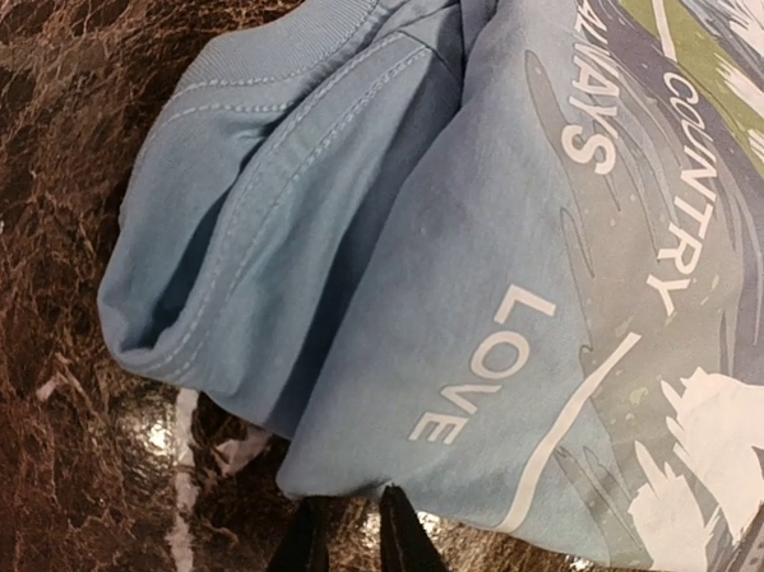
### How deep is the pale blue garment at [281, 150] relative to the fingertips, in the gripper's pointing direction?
The along-axis distance from the fingertips to the pale blue garment at [281, 150] works out to 2.6 centimeters.

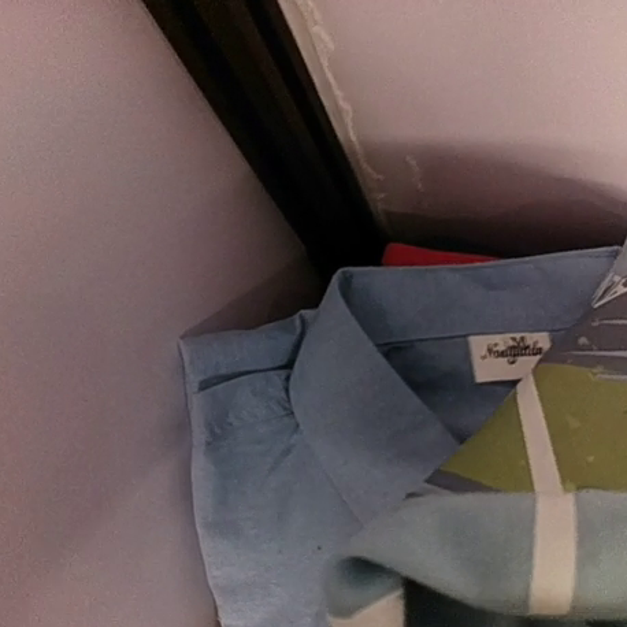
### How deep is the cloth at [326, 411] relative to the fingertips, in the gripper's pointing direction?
The along-axis distance from the fingertips to the cloth at [326, 411] works out to 7.9 centimeters.

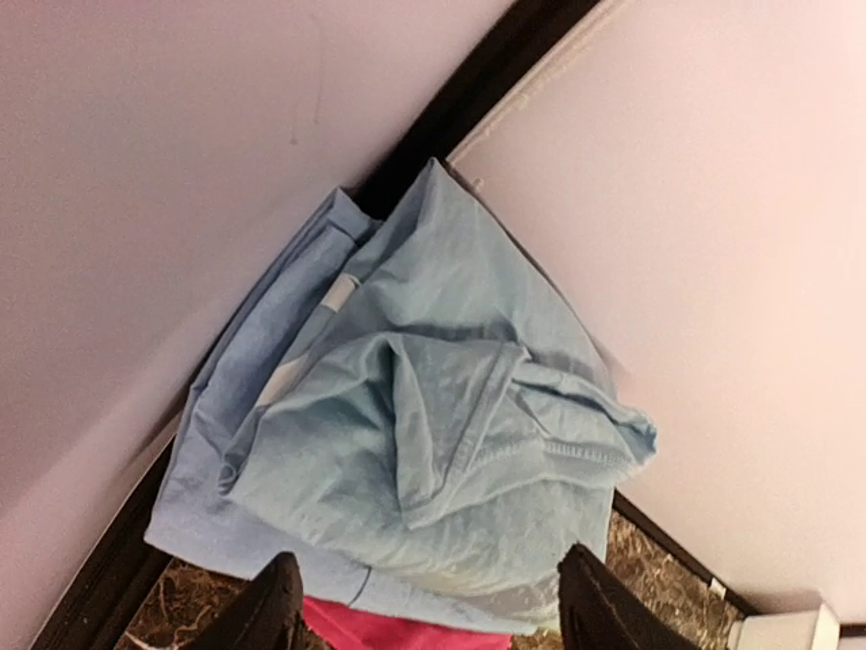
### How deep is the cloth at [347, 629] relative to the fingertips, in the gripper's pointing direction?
The along-axis distance from the fingertips to the cloth at [347, 629] works out to 8.0 centimeters.

